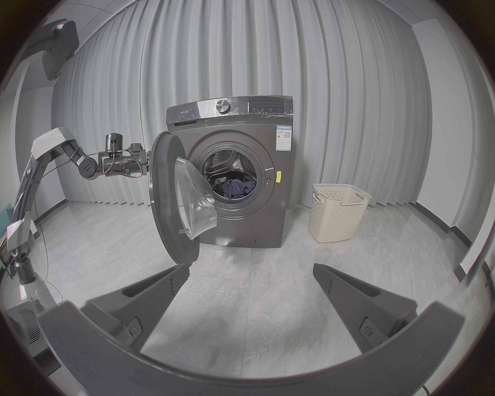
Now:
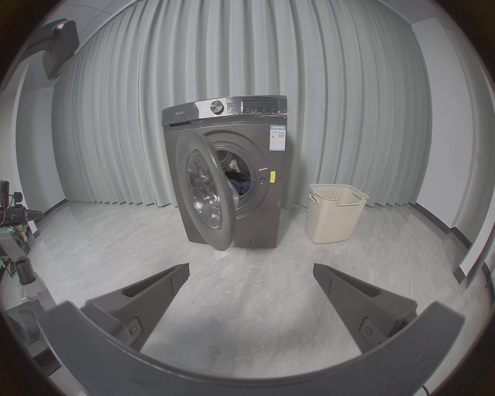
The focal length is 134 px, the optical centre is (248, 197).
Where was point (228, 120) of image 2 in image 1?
[234, 119]
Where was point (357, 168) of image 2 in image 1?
[358, 168]
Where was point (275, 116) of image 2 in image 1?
[281, 117]
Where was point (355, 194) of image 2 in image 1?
[358, 194]
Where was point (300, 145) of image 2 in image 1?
[303, 145]
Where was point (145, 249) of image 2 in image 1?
[148, 250]
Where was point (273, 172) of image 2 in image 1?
[279, 172]
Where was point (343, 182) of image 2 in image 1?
[346, 182]
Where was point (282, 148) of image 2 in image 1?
[288, 148]
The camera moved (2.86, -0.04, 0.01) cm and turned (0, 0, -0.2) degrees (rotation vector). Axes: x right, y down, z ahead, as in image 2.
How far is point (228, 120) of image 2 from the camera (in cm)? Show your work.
Match in image 1: (234, 119)
Lens distortion: too large to triangulate
Estimated depth ≈ 51.8 cm
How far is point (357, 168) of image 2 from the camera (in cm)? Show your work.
Match in image 1: (358, 168)
Lens distortion: too large to triangulate
Estimated depth ≈ 108.4 cm
